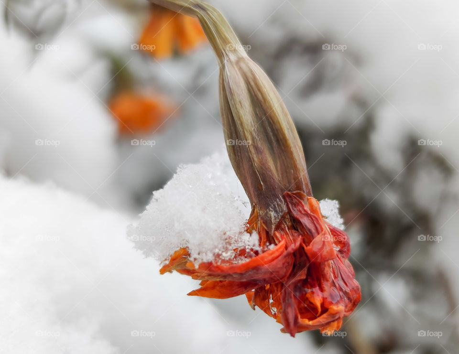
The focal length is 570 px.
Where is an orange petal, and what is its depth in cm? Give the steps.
Position in the image: (223, 289)
Edge pixels: (188, 293), (257, 285)
Span in the image = √((257 - 188)² + (293 - 285)²) = 69 px
True span ≈ 1.1 cm
Distance = focal length · true span / span in the image = 570 · 1.1 / 69 = 9.1 cm
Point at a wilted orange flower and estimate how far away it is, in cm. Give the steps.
Position in the image: (287, 271)
Edge pixels: (162, 268), (353, 272)
Span in the image = √((353 - 162)² + (272 - 268)²) = 191 px
True span ≈ 3.0 cm
Distance = focal length · true span / span in the image = 570 · 3.0 / 191 = 9.0 cm
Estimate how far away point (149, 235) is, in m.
0.094
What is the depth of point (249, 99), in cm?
9.1
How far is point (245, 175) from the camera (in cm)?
9.4
